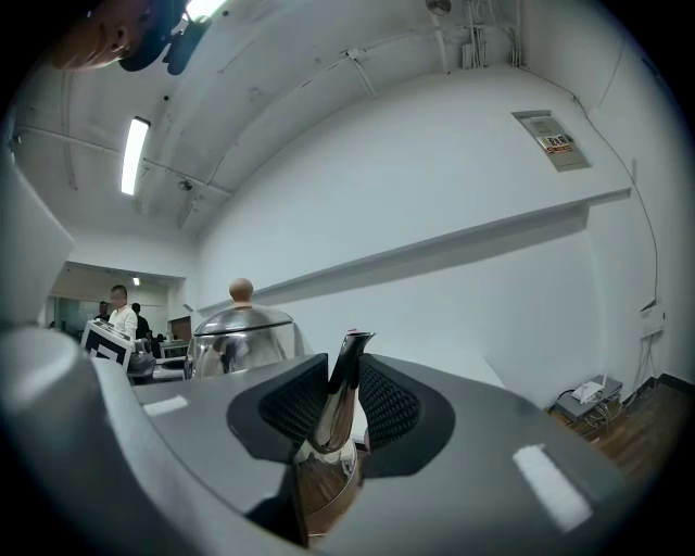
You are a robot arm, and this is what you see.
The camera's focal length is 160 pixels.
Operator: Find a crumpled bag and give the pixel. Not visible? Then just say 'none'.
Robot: none
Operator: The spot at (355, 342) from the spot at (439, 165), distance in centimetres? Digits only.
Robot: 112.3
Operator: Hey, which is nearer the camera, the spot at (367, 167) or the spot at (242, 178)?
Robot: spot at (367, 167)
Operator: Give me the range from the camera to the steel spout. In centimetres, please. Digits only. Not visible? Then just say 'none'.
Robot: 9.8
